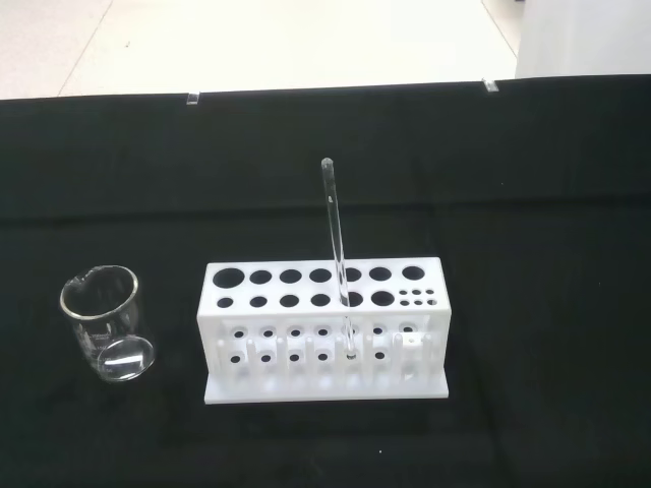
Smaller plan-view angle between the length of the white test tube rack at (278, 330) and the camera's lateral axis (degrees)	0 deg
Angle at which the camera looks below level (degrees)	41 deg
